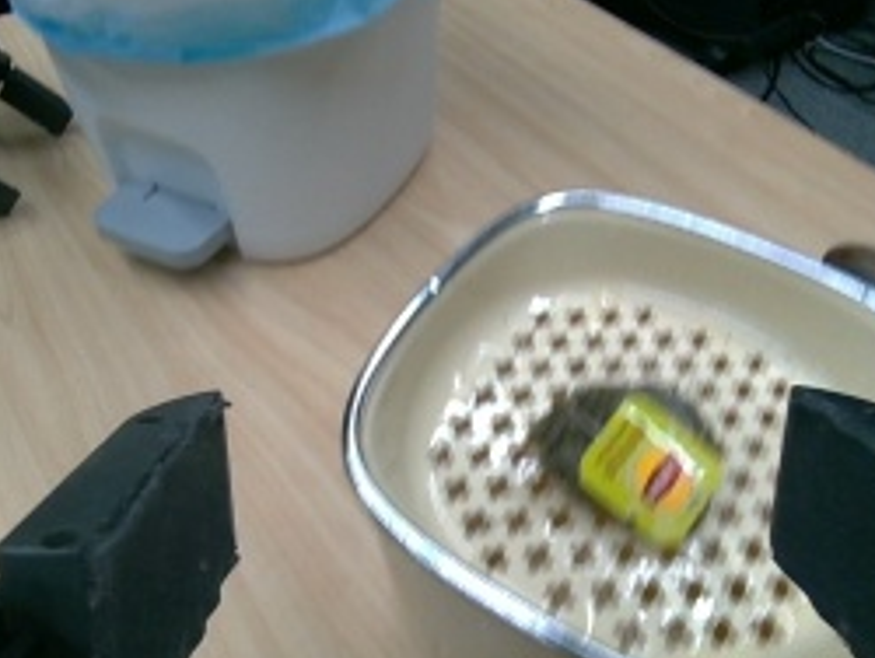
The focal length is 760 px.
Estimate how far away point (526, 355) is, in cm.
23.0
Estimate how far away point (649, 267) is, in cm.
24.4
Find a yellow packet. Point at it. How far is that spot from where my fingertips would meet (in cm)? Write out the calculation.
Where the fingertips would meet: at (496, 421), depth ≈ 11.2 cm
Yellow packet: at (649, 470), depth ≈ 19.2 cm
Ahead = object depth - fingertip depth = 19.2 - 11.2 = 8.0 cm
Right of the fingertips ≈ 4.5 cm
Down from the fingertips ≈ 1.7 cm
Distance = √(ahead² + right² + down²) = √(8.0² + 4.5² + 1.7²) = 9.3 cm
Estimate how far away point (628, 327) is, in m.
0.24
